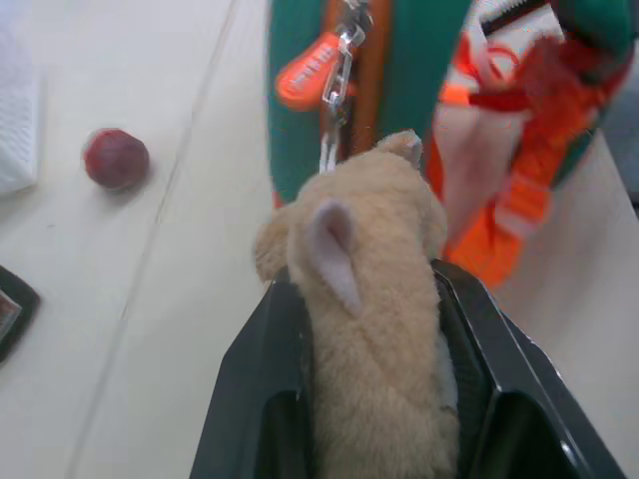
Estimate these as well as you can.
what's the real distance pixel (x=329, y=370) to pixel (x=519, y=355)
(Unit: cm) Return JSON.

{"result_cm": 2.9}

what's the real distance pixel (x=469, y=341) to pixel (x=278, y=340)
(Unit: cm) Return JSON.

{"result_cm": 3.0}

what's the real distance pixel (x=322, y=280) to pixel (x=367, y=275)
(Unit: cm) Return JSON.

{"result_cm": 0.8}

